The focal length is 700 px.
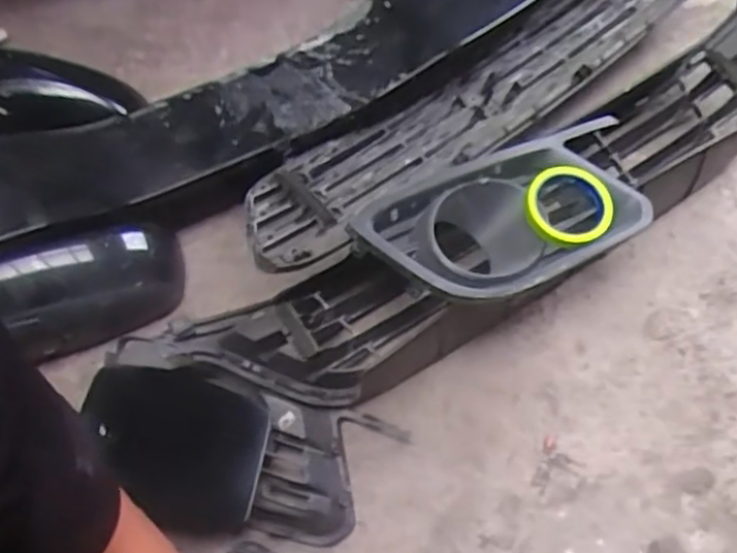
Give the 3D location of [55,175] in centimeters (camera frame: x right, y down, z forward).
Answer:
(-37.5, -12.0, 83.2)

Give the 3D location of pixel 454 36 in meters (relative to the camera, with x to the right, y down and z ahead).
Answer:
(0.110, -0.306, 0.887)

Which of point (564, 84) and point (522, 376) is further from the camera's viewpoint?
point (564, 84)

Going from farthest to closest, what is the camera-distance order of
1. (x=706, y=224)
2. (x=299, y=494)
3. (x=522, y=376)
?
(x=706, y=224)
(x=522, y=376)
(x=299, y=494)

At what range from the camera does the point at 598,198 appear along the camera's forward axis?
30.27 inches

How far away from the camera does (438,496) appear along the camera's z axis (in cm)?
77.8

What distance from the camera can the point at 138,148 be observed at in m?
0.840

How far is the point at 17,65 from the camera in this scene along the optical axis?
0.910 m

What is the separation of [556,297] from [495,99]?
0.912ft

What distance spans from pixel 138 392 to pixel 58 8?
0.739 m

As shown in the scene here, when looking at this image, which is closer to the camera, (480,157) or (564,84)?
(480,157)

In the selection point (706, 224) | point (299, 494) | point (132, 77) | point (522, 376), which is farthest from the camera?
point (132, 77)

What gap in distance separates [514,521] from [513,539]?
18mm

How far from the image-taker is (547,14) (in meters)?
1.003

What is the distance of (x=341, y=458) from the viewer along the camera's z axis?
0.774 m

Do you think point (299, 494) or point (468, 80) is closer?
point (299, 494)

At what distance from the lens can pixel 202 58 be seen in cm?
105.3

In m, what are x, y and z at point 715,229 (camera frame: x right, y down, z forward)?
(0.457, -0.062, 0.914)

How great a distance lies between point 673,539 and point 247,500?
1.522 feet

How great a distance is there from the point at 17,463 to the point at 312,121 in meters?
0.610

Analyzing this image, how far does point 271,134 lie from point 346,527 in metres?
0.467

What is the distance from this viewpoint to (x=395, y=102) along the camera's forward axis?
890mm

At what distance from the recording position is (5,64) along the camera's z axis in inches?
35.93
